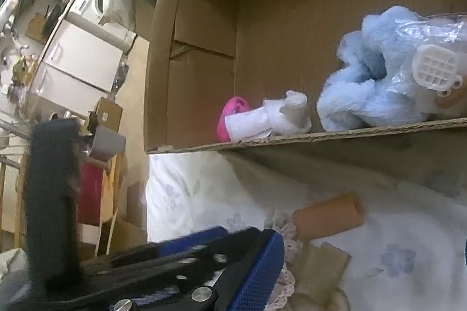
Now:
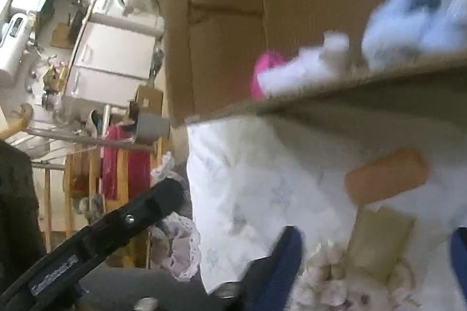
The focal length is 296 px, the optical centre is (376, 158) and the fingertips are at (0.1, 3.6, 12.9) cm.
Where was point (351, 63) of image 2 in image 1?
[307, 116]
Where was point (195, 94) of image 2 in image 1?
[168, 126]
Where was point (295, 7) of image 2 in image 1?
[264, 57]
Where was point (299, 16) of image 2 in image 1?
[266, 63]
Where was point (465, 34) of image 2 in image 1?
[403, 103]
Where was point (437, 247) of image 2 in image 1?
[371, 280]
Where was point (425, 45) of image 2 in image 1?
[370, 110]
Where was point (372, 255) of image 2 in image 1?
[314, 284]
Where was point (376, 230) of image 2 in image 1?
[318, 262]
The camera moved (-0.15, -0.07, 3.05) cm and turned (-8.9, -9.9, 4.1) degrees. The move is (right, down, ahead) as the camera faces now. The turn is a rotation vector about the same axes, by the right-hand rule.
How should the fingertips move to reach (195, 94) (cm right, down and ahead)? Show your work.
Same point in image 1: (168, 126)
Lens distortion: too large to triangulate
Estimated depth ≈ 18.8 cm
Right of the camera ≈ -13.6 cm
Down from the camera ≈ -4.8 cm
Offset = (right, down, depth) - fingertips = (-13.6, -4.8, 18.8) - (0.1, 3.6, 12.9) = (-13.7, -8.4, 5.9) cm
Would the fingertips close on that exact spot? no
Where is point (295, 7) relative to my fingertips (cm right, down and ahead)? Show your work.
Same point in image 1: (264, 57)
Lens distortion: too large to triangulate
Estimated depth ≈ 22.2 cm
Right of the camera ≈ -6.9 cm
Down from the camera ≈ -12.8 cm
Offset = (right, down, depth) - fingertips = (-6.9, -12.8, 22.2) - (0.1, 3.6, 12.9) = (-7.0, -16.4, 9.3) cm
Would the fingertips close on that exact spot? no
